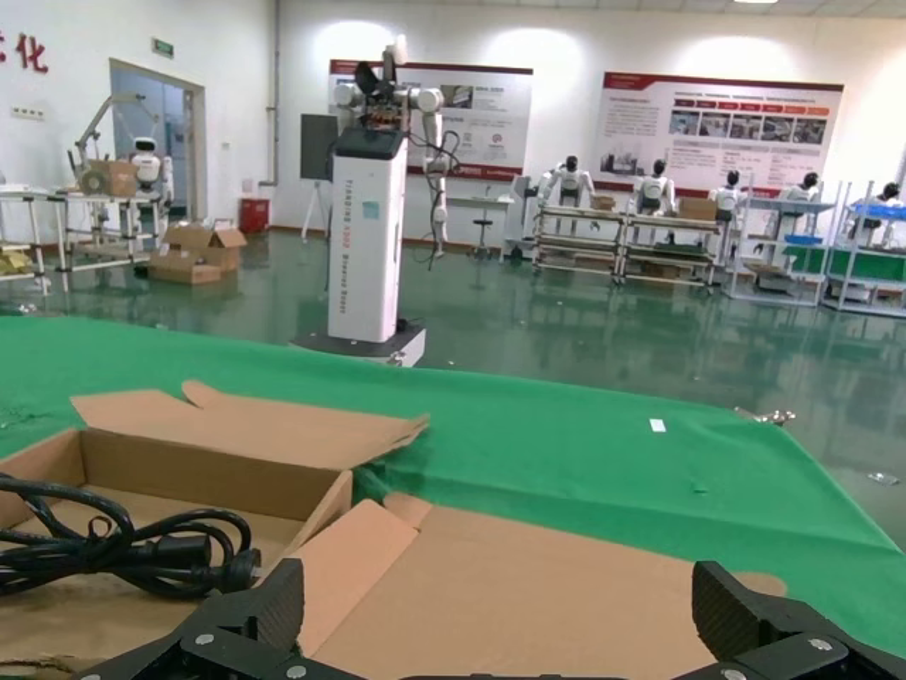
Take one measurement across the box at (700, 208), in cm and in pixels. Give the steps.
True span ≈ 34.5 cm
Edge pixels: (680, 206), (715, 211)
Apparent span = √((715 − 680)² + (211 − 206)²) = 35 px
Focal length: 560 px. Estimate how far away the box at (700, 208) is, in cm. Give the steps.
Distance from the camera = focal length × true span ÷ apparent span = 560 × 34.5 ÷ 35 = 552.0 cm
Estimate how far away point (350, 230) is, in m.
2.520
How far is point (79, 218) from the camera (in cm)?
477.1
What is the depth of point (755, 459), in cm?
63.0
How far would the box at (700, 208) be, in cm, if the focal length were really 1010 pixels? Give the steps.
Distance from the camera = focal length × true span ÷ apparent span = 1010 × 34.5 ÷ 35 = 995.6 cm
